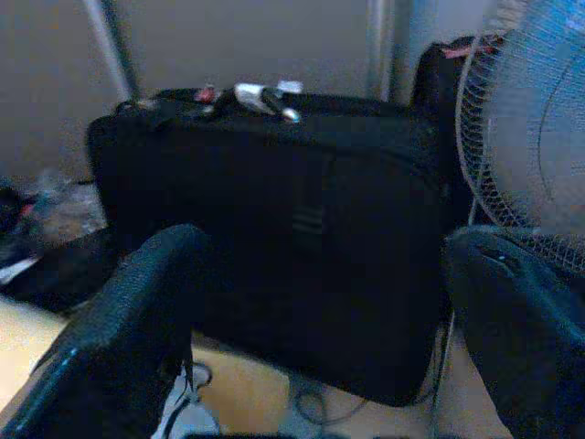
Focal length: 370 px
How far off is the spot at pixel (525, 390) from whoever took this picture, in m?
0.068 metres

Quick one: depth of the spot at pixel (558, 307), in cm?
6.6 centimetres

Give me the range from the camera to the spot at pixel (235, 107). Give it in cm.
66.0 centimetres

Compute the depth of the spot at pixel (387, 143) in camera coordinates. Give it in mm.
517 millimetres

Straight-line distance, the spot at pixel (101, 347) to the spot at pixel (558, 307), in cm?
7.8 centimetres

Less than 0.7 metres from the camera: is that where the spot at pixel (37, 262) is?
no

